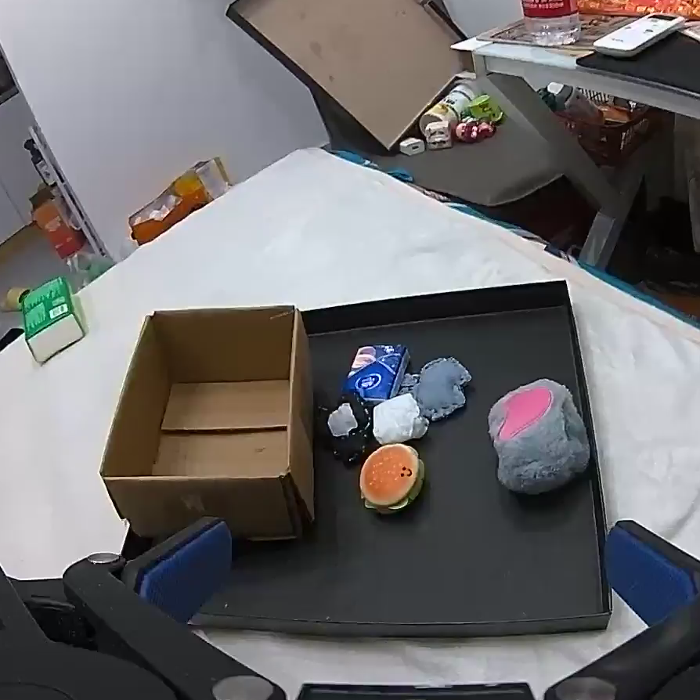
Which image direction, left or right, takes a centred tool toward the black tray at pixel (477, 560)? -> right
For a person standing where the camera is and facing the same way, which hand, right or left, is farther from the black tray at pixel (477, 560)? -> left
